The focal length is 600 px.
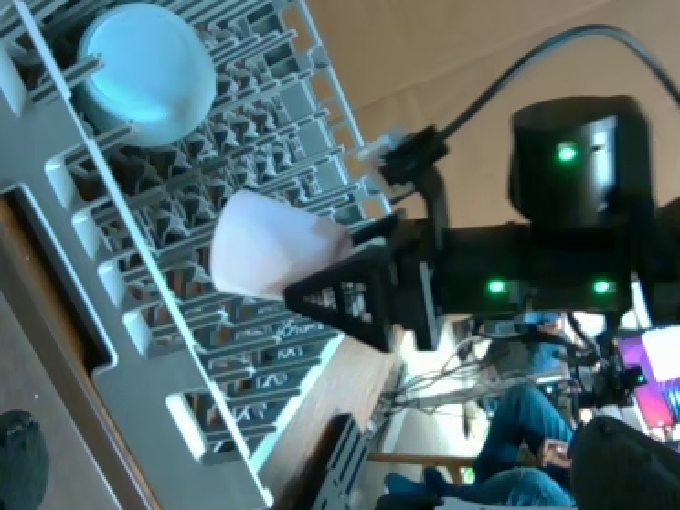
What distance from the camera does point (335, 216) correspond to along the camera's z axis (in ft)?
2.757

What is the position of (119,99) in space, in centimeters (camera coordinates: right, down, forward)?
(-17.0, -12.0, 44.7)

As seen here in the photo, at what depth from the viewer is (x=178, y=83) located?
460 millimetres

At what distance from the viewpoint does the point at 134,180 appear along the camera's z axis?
52.5cm

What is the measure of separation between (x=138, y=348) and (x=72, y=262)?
3.05 inches

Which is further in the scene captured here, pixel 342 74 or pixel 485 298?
pixel 342 74

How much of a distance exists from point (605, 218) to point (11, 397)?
387 millimetres

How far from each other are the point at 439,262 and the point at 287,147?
468 mm

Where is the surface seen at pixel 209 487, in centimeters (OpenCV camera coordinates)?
(-10.1, 17.9, 45.7)

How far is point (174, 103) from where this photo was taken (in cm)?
46.1

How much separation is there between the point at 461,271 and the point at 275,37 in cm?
47.3

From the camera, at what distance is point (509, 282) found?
36.0cm

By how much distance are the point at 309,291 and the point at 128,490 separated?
220 millimetres

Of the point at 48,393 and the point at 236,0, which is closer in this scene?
the point at 48,393

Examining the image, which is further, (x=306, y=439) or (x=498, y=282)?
(x=306, y=439)

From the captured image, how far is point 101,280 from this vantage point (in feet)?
1.348

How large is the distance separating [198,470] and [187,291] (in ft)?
0.553

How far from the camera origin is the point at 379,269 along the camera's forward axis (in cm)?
34.7

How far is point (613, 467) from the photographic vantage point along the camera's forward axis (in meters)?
0.089

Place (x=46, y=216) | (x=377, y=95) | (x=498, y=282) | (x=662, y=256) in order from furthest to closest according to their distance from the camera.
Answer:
(x=377, y=95) > (x=46, y=216) > (x=498, y=282) > (x=662, y=256)

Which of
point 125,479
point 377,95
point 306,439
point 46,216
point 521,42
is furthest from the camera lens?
point 377,95

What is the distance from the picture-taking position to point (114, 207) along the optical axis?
1.301ft

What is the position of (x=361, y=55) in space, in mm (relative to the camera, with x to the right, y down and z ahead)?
(33, -316, 936)
